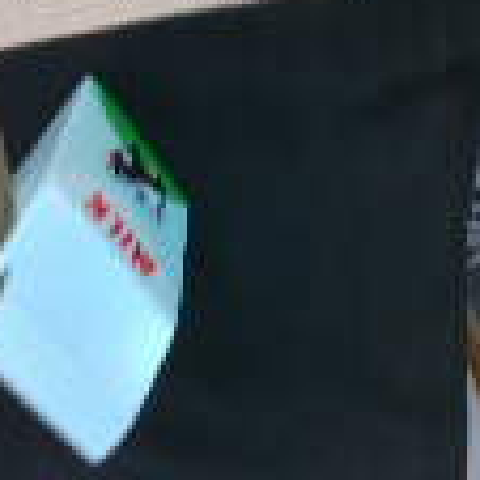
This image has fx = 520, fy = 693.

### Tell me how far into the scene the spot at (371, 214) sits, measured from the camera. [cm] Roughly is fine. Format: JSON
{"estimate_cm": 18}

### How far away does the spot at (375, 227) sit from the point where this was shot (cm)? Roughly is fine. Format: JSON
{"estimate_cm": 19}

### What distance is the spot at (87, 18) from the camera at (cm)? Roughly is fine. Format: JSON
{"estimate_cm": 16}

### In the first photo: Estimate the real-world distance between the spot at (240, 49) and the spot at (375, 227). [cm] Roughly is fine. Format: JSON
{"estimate_cm": 7}

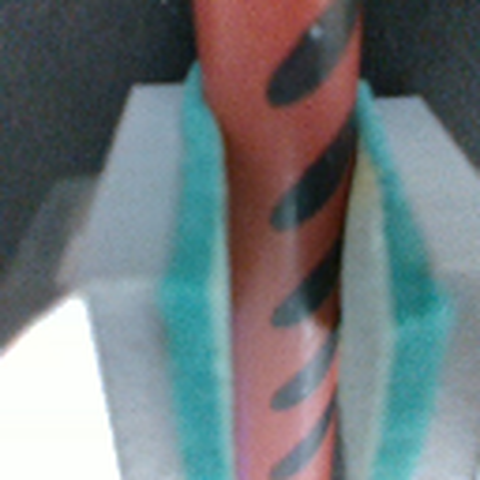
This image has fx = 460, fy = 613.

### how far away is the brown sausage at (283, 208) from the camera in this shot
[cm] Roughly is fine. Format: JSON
{"estimate_cm": 6}

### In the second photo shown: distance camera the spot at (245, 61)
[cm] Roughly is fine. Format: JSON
{"estimate_cm": 6}

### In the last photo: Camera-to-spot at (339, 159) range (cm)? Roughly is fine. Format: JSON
{"estimate_cm": 6}

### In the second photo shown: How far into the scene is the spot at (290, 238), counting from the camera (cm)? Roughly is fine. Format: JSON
{"estimate_cm": 6}

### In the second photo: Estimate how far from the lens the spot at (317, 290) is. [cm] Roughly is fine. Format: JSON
{"estimate_cm": 7}

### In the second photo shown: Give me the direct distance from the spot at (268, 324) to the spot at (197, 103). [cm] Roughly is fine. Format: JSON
{"estimate_cm": 3}

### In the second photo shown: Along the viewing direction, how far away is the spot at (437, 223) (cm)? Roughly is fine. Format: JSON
{"estimate_cm": 5}

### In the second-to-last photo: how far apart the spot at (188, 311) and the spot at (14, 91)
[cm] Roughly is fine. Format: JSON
{"estimate_cm": 8}

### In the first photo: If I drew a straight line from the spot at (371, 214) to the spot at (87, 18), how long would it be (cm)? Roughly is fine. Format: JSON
{"estimate_cm": 11}

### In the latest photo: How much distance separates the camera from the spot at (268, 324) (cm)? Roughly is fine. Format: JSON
{"estimate_cm": 7}

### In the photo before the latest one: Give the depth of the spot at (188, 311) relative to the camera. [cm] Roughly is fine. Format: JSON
{"estimate_cm": 20}

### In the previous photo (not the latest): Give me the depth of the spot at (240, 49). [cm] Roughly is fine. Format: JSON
{"estimate_cm": 16}

